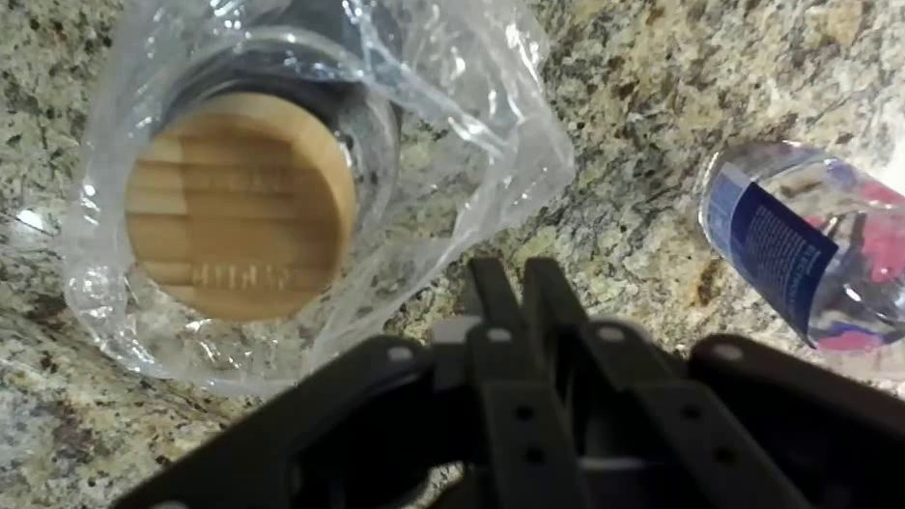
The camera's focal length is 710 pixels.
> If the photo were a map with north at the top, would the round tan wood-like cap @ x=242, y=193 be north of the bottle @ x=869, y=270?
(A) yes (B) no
(A) yes
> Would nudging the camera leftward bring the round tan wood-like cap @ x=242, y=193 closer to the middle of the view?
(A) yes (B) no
(A) yes
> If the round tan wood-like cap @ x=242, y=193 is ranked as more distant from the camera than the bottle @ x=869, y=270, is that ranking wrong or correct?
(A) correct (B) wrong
(B) wrong
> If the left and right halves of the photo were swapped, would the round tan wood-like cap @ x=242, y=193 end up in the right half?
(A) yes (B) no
(A) yes
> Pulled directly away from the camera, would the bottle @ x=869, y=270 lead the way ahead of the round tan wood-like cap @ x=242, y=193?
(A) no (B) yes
(B) yes
